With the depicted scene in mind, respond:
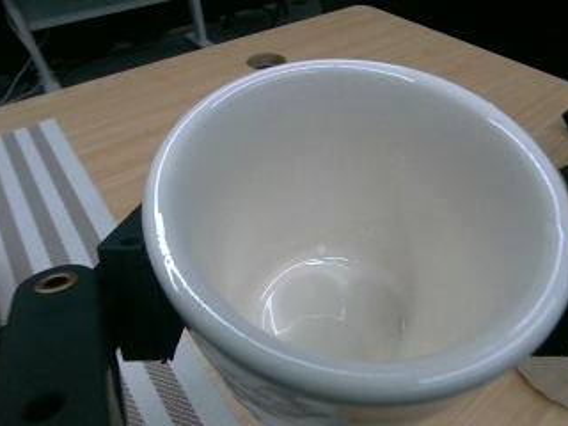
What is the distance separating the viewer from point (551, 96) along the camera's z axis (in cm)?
40.4

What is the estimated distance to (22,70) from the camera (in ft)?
6.05

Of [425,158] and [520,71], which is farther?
[520,71]

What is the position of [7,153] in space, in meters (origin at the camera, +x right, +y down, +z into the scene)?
(-0.252, -0.055, 0.371)

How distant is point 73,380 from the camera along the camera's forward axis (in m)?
0.05

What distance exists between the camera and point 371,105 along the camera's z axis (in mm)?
100

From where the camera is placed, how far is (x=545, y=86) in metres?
0.42

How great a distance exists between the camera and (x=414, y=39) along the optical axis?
521mm

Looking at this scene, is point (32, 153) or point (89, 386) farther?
point (32, 153)

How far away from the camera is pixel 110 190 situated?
327mm

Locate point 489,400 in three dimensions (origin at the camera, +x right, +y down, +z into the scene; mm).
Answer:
(109, 99, 195)

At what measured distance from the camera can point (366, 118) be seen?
0.10 m

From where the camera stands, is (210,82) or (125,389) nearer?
(125,389)

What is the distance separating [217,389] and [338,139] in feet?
0.53

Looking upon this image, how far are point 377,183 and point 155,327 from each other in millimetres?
68

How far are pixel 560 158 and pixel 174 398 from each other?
0.36 m

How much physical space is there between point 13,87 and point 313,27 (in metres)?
1.79
